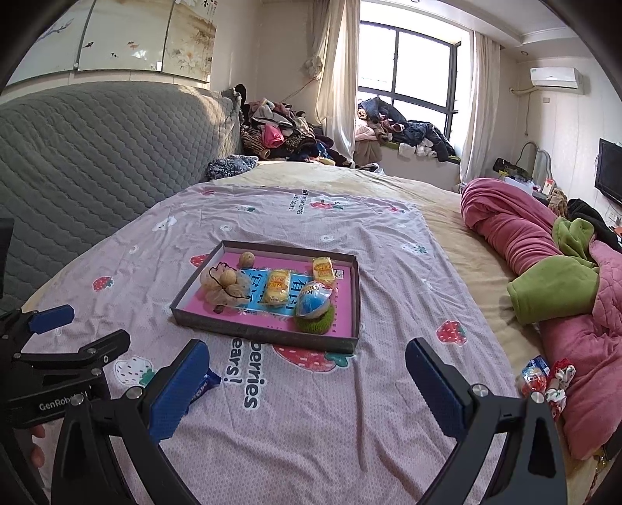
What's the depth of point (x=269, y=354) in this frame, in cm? 32.9 centimetres
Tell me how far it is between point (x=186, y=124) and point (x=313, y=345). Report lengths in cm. 125.2 centimetres
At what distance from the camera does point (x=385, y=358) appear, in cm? 32.3 centimetres
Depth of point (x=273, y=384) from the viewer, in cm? 28.3 centimetres
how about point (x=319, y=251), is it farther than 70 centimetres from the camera no
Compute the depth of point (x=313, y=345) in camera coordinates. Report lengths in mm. 336 millimetres
